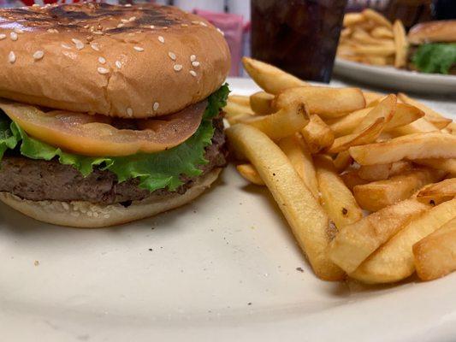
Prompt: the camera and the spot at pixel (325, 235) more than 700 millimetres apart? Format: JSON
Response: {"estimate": false}

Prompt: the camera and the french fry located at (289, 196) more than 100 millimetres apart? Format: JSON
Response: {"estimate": true}

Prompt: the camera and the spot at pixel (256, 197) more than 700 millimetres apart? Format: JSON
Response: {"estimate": false}

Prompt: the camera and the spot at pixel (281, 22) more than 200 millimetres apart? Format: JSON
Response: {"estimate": true}

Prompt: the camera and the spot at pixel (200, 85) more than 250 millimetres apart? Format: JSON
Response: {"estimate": true}

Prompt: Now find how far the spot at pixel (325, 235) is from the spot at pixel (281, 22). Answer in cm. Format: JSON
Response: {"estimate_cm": 20}

